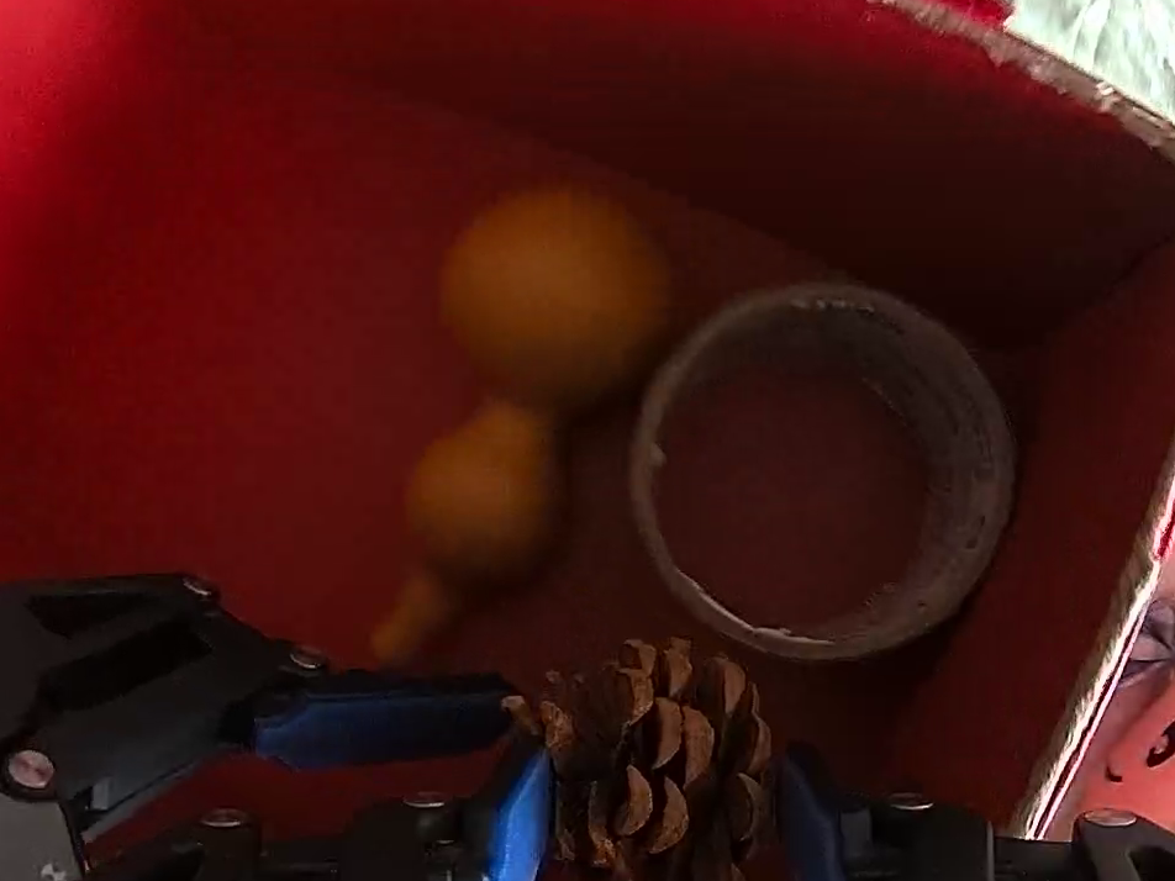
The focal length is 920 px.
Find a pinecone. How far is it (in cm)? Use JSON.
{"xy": [658, 745], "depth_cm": 12.2}
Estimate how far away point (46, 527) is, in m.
0.24
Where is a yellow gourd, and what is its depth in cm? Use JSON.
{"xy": [556, 289], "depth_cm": 19.0}
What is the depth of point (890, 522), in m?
0.23
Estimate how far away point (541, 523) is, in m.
0.21
